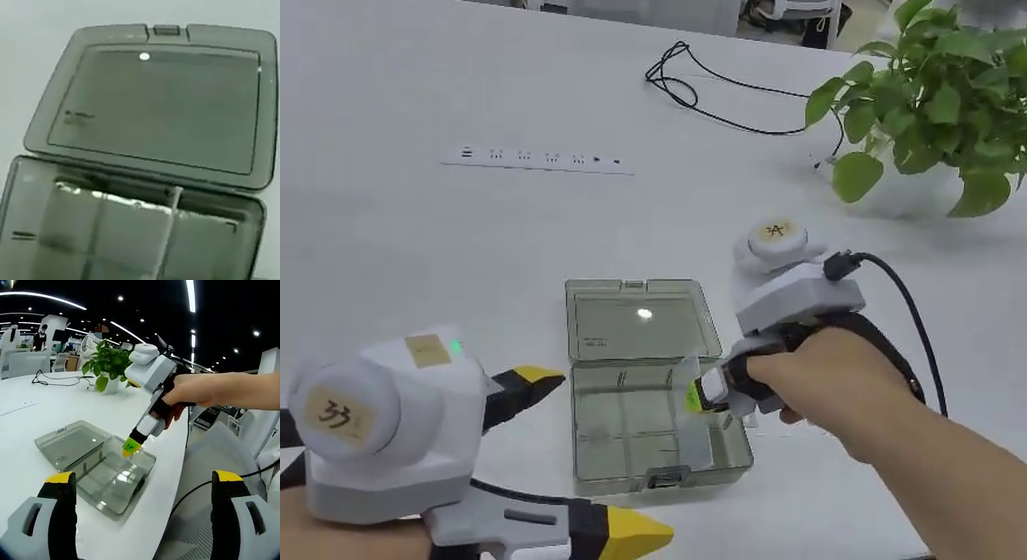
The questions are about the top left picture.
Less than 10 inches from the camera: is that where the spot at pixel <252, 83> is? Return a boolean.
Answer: true
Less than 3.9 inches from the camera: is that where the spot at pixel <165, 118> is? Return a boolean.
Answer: false
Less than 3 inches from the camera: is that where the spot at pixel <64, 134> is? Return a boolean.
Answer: false
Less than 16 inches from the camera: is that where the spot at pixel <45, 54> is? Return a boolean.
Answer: true
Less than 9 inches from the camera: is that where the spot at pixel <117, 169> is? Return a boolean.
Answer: true
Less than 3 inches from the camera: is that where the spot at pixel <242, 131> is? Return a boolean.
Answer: false
